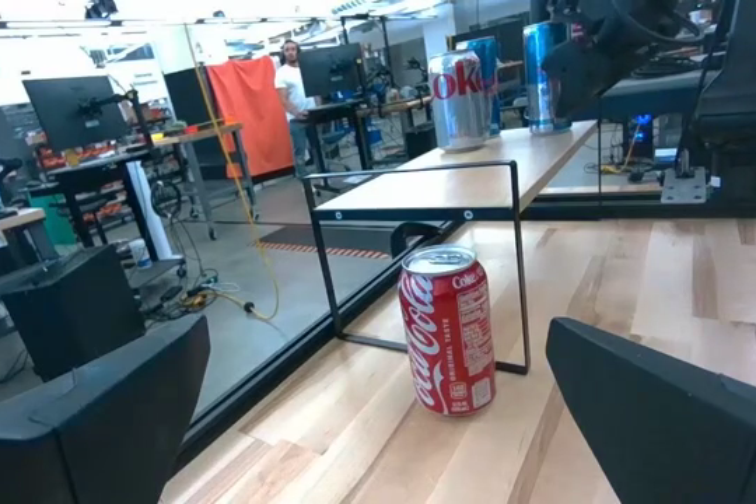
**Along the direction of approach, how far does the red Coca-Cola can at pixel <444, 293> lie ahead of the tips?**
0.186 metres

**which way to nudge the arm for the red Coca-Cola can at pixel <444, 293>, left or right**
Right

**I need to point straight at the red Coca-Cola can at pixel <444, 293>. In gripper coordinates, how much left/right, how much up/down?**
Right 0.061 metres, down 0.073 metres

